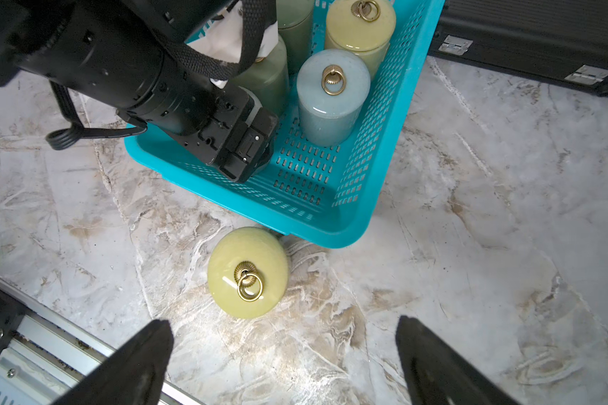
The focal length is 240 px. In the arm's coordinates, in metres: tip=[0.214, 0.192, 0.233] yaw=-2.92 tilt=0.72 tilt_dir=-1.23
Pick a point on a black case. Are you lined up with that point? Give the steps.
Black case: at (550, 32)
Going straight down, the gripper lands at: (303, 282)
Error right in the picture ≈ 0.298 m
Error up in the picture ≈ 0.272 m
Picture right, in the arm's axes = (cos(yaw), sin(yaw)) = (cos(-2.92), sin(-2.92)) = (-0.976, -0.220)
Picture up, in the arm's axes = (-sin(yaw), cos(yaw)) = (0.220, -0.976)
Move = error right × picture right + error up × picture up = 0.298 × (-0.976, -0.220) + 0.272 × (0.220, -0.976) = (-0.231, -0.331) m
Goal = tip + move = (0.214, 0.192) + (-0.231, -0.331) = (-0.017, -0.139) m
Distance to move = √((-0.231)² + (-0.331)²) = 0.404 m
Lined up (within 0.02 m)? 0.404 ≥ 0.02, so no
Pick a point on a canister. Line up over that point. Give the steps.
Canister: at (334, 80)
Going straight down, the gripper lands at: (303, 282)
Error right in the picture ≈ 0.037 m
Error up in the picture ≈ 0.197 m
Picture right, in the arm's axes = (cos(yaw), sin(yaw)) = (cos(-2.92), sin(-2.92)) = (-0.976, -0.220)
Picture up, in the arm's axes = (-sin(yaw), cos(yaw)) = (0.220, -0.976)
Move = error right × picture right + error up × picture up = 0.037 × (-0.976, -0.220) + 0.197 × (0.220, -0.976) = (0.007, -0.200) m
Goal = tip + move = (0.214, 0.192) + (0.007, -0.200) = (0.221, -0.008) m
Distance to move = √(0.007² + (-0.200)²) = 0.200 m
Lined up to begin with (within 0.02 m)? 0.200 ≥ 0.02, so no
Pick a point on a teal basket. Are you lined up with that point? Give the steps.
Teal basket: at (313, 194)
Going straight down, the gripper lands at: (303, 282)
Error right in the picture ≈ 0.014 m
Error up in the picture ≈ 0.107 m
Picture right, in the arm's axes = (cos(yaw), sin(yaw)) = (cos(-2.92), sin(-2.92)) = (-0.976, -0.220)
Picture up, in the arm's axes = (-sin(yaw), cos(yaw)) = (0.220, -0.976)
Move = error right × picture right + error up × picture up = 0.014 × (-0.976, -0.220) + 0.107 × (0.220, -0.976) = (0.010, -0.108) m
Goal = tip + move = (0.214, 0.192) + (0.010, -0.108) = (0.224, 0.084) m
Distance to move = √(0.010² + (-0.108)²) = 0.108 m
Lined up (within 0.02 m)? 0.108 ≥ 0.02, so no
